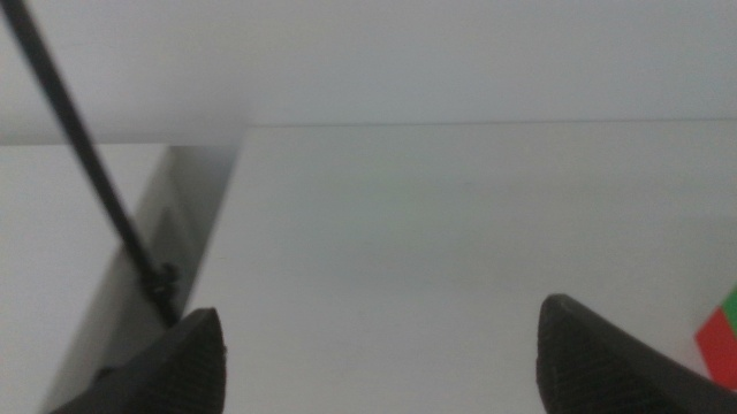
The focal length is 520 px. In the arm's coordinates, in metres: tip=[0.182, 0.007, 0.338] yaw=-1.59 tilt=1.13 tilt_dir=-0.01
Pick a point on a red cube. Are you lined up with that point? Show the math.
Red cube: pixel (722, 346)
Spot straight below the gripper: below the picture
Offset right in the picture ≈ 0.276 m
Offset up in the picture ≈ 0.149 m
Picture right, in the arm's axes = (cos(yaw), sin(yaw)) = (cos(-1.59), sin(-1.59)) = (-0.019, -1.000)
Picture up, in the arm's axes = (-sin(yaw), cos(yaw)) = (1.000, -0.019)
Move = offset right · picture right + offset up · picture up = 0.276 · (-0.019, -1.000) + 0.149 · (1.000, -0.019) = (0.144, -0.279) m
New position = tip + move = (0.182, 0.007) + (0.144, -0.279) = (0.326, -0.272) m
Distance to move = √(0.144² + (-0.279)²) = 0.314 m
Lined up (within 0.02 m)? 0.314 ≥ 0.02, so no
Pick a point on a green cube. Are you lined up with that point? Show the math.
Green cube: pixel (731, 309)
Spot straight below the gripper: below the picture
Offset right in the picture ≈ 0.280 m
Offset up in the picture ≈ 0.167 m
Picture right, in the arm's axes = (cos(yaw), sin(yaw)) = (cos(-1.59), sin(-1.59)) = (-0.019, -1.000)
Picture up, in the arm's axes = (-sin(yaw), cos(yaw)) = (1.000, -0.019)
Move = offset right · picture right + offset up · picture up = 0.280 · (-0.019, -1.000) + 0.167 · (1.000, -0.019) = (0.162, -0.283) m
New position = tip + move = (0.182, 0.007) + (0.162, -0.283) = (0.344, -0.276) m
Distance to move = √(0.162² + (-0.283)²) = 0.326 m
Lined up (within 0.02 m)? 0.326 ≥ 0.02, so no
